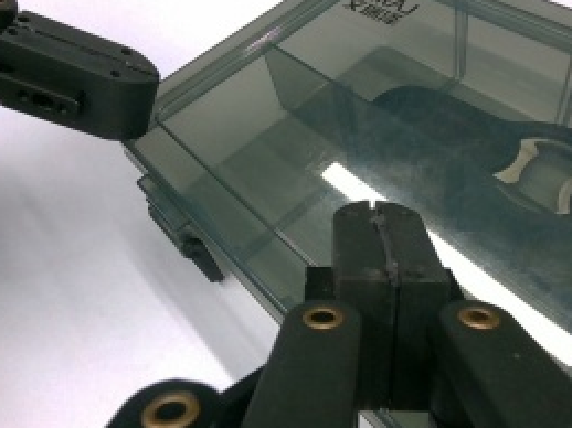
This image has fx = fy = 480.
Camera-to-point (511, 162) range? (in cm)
16.7

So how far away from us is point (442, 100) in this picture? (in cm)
18.6

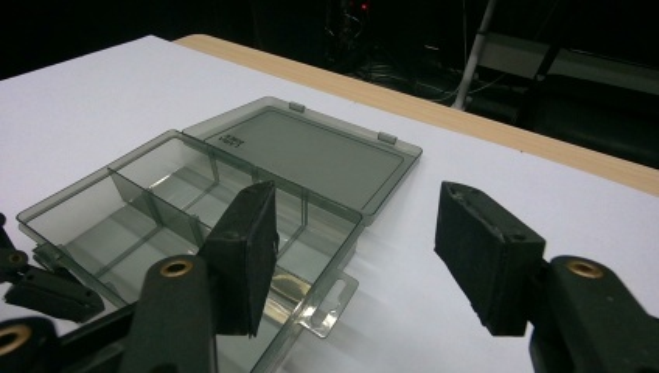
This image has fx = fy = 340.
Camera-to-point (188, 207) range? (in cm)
28.8

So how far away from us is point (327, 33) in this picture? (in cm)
163.0

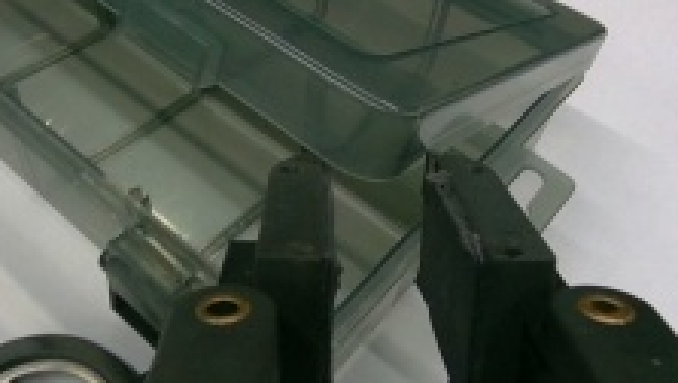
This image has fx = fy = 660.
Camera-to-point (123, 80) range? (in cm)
22.1

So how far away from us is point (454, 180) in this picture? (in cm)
9.1

